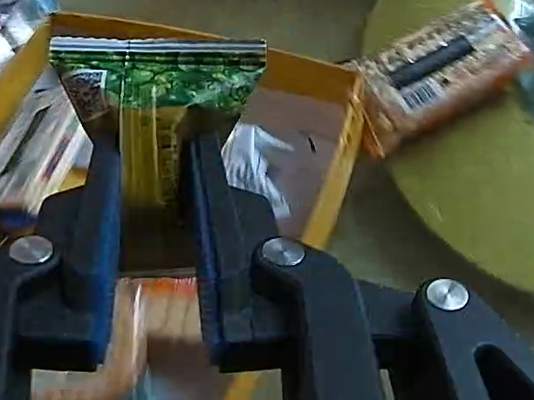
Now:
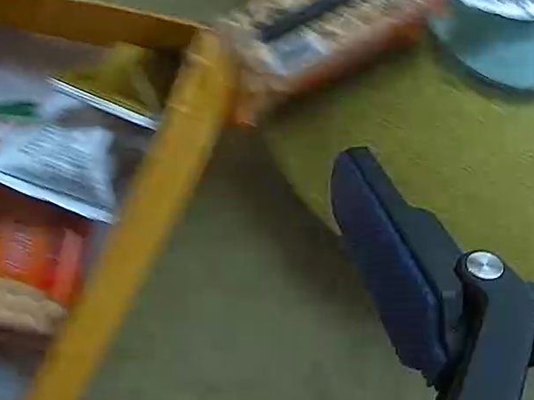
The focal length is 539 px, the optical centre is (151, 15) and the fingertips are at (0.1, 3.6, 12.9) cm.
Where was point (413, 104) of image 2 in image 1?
[505, 142]
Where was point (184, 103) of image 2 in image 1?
[343, 135]
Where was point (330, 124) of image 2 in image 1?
[438, 157]
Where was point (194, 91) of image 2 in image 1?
[349, 125]
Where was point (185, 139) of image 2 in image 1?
[342, 167]
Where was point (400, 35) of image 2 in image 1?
[497, 84]
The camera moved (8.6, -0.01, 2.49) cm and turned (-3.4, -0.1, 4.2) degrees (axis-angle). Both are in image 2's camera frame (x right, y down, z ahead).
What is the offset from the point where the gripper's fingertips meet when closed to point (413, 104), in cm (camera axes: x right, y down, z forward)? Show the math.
Same point in image 1: (505, 142)
Lens distortion: too large to triangulate
Depth ≈ 24.3 cm
Right of the camera ≈ 13.1 cm
Down from the camera ≈ 4.5 cm
Offset = (right, down, depth) - fingertips = (13.1, 4.5, 24.3) - (0.1, 3.6, 12.9) = (13.0, 0.9, 11.4) cm
Would closing now pinch that exact spot? no
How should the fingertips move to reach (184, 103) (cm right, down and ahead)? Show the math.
Same point in image 1: (343, 135)
Lens distortion: too large to triangulate
Depth ≈ 22.7 cm
Right of the camera = (x - centre x) * depth / focal length = (184 - 151) * 22.7 / 539 = 1.4 cm
Down from the camera = (y - centre y) * depth / focal length = (103 - 15) * 22.7 / 539 = 3.7 cm
Offset = (right, down, depth) - fingertips = (1.4, 3.7, 22.7) - (0.1, 3.6, 12.9) = (1.3, 0.1, 9.8) cm
Would closing now pinch that exact spot? no
